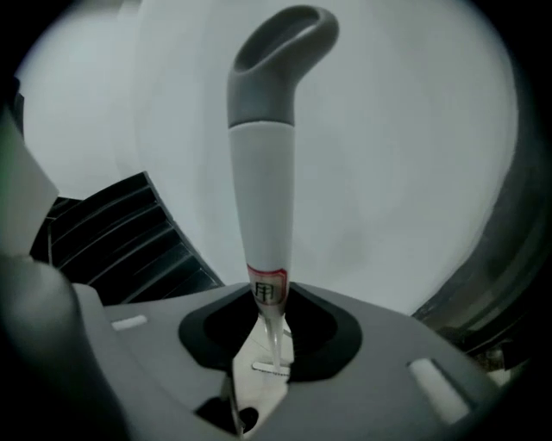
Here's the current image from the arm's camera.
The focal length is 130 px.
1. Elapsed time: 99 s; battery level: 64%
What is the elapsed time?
99 s
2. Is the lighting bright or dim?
Dim
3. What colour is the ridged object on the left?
Black
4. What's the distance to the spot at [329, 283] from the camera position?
approx. 296 mm
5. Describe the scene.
A wide-angle wrist or gripper camera view shows an upright tool-like object with a looped top and a pale body, held near the gripper's dark pads. A small label with a red border is near its lower end. Behind it is a plain pale surface, with a dark ridged object on the left.
